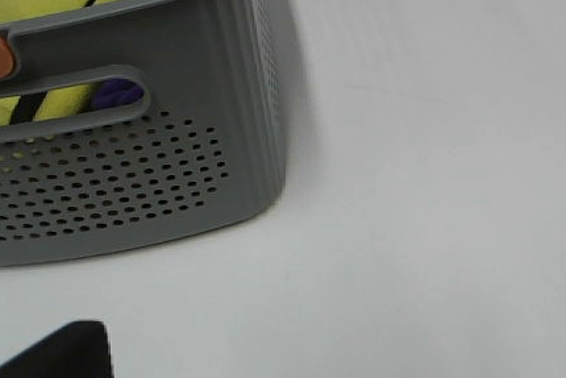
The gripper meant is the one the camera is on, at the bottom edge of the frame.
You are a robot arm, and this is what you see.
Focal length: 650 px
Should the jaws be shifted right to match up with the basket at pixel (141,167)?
no
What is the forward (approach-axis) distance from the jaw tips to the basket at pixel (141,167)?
The remaining forward travel before the fingers are even with the basket at pixel (141,167) is 26.4 cm.
